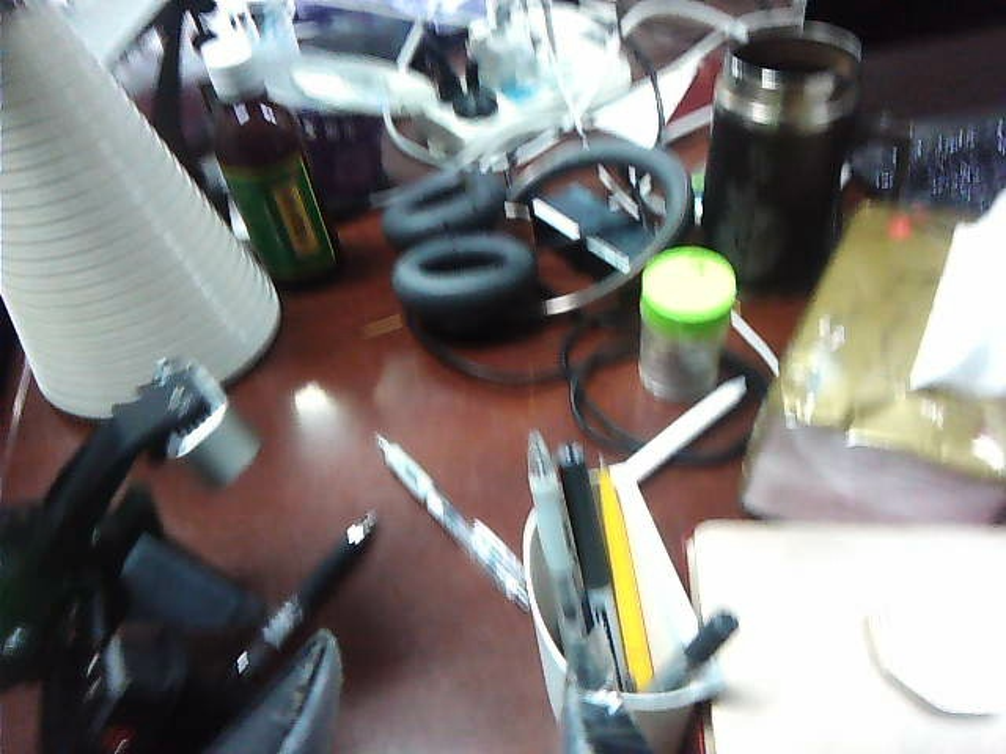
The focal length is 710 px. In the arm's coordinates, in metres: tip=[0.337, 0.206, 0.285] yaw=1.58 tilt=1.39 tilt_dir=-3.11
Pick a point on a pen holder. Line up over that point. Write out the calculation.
Pen holder: at (662, 713)
Going straight down, the gripper lands: below the picture
Error right in the picture: about 0.038 m
Error up in the picture: about 0.052 m
Picture right, in the arm's axes = (cos(yaw), sin(yaw)) = (cos(1.58), sin(1.58)) = (-0.009, 1.000)
Picture up, in the arm's axes = (-sin(yaw), cos(yaw)) = (-1.000, -0.009)
Move = error right * picture right + error up * picture up = 0.038 * (-0.009, 1.000) + 0.052 * (-1.000, -0.009) = (-0.052, 0.038) m
New position = tip + move = (0.337, 0.206) + (-0.052, 0.038) = (0.285, 0.244) m
Distance to move = sqrt((-0.052)^2 + 0.038^2) = 0.064 m
Lined up already (within 0.02 m)? 0.064 >= 0.02, so no
